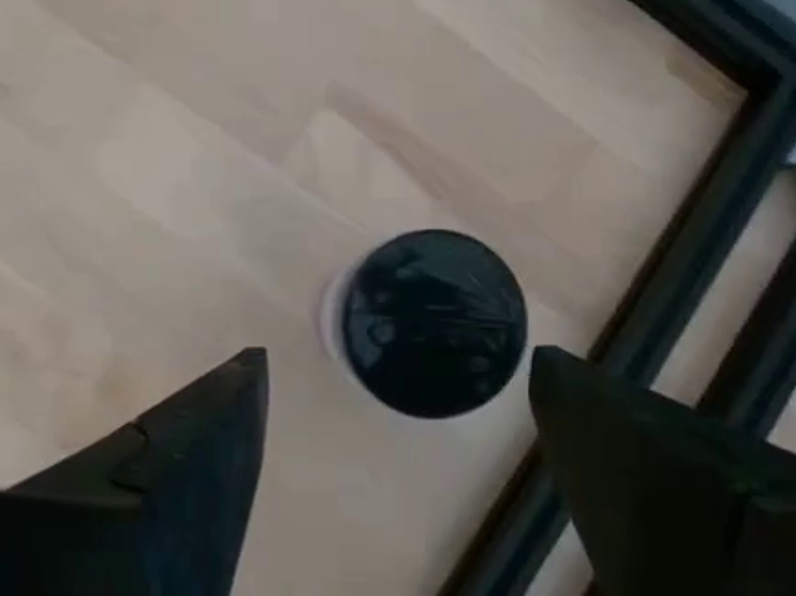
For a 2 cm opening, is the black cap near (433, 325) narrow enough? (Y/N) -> N.
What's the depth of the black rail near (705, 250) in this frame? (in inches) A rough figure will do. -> Approximately 10 in.
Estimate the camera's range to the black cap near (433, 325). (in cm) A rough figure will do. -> I'd say 14 cm.
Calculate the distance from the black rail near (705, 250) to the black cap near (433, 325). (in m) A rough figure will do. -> I get 0.18 m.
